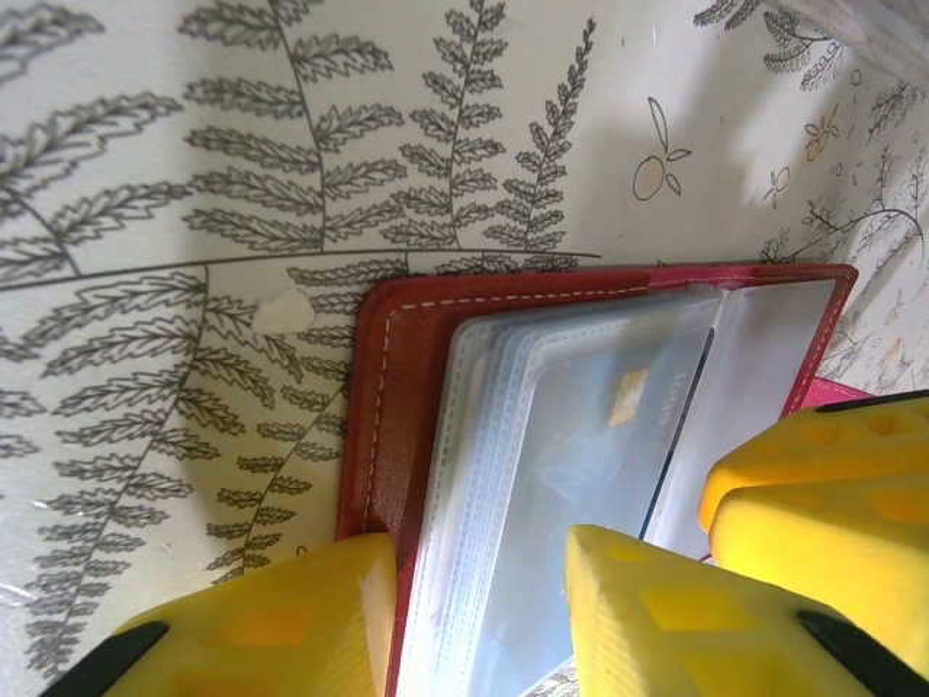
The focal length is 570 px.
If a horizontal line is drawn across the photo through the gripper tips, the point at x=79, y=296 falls above it.
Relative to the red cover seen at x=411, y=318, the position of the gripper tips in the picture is lower.
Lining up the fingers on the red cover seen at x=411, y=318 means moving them 1.0 centimetres to the left and 4.2 centimetres up.
